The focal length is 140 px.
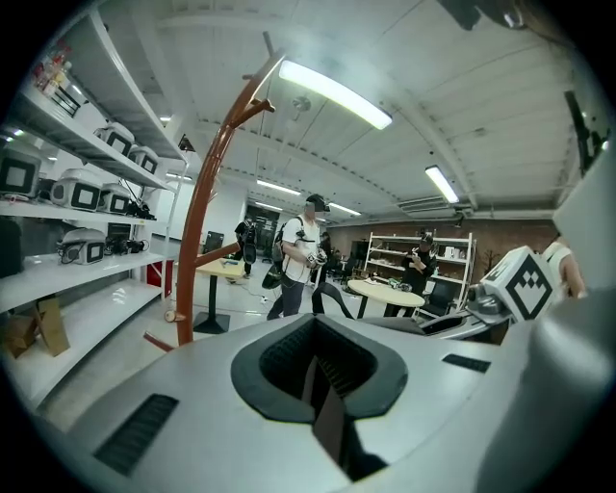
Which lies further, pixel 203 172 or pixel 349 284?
pixel 349 284

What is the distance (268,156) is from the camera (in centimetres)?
290.3

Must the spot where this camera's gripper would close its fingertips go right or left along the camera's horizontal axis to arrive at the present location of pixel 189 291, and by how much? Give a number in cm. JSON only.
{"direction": "left", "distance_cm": 22.6}

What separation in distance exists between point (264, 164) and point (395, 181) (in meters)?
3.127

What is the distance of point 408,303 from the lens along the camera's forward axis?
1.261m

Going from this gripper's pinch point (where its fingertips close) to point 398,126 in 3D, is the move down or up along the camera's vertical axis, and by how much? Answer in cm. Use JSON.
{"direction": "up", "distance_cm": 161.3}

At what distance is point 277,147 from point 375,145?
67.33 inches

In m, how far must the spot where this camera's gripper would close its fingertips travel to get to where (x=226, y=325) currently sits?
1.818

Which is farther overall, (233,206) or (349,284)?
(233,206)

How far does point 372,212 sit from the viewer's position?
4.797 m

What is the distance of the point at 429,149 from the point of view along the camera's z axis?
156.8 cm

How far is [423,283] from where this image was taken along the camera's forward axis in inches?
69.58

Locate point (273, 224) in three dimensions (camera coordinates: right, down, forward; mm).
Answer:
(-1336, -719, 5161)

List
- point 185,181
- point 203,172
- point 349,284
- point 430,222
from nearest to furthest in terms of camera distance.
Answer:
1. point 203,172
2. point 349,284
3. point 430,222
4. point 185,181

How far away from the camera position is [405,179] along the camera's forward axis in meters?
2.576

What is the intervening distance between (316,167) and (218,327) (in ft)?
10.063

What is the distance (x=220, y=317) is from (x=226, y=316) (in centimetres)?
9.5

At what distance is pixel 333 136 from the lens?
1.996 meters

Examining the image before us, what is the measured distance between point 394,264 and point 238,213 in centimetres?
546.9

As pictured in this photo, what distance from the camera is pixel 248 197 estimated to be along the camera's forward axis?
472.1 centimetres

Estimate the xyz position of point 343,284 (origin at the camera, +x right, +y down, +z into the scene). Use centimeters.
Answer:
(110.0, 135.5, 475.0)

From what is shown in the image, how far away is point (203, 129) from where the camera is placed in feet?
5.926

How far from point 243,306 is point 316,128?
2.971m

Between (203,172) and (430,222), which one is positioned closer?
(203,172)

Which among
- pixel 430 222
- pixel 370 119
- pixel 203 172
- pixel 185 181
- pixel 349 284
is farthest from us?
pixel 185 181

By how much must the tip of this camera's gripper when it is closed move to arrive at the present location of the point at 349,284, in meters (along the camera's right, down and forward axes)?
(0.506, 0.471, 1.717)

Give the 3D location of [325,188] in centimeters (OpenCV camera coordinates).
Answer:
(44.6, -165.5, 408.5)
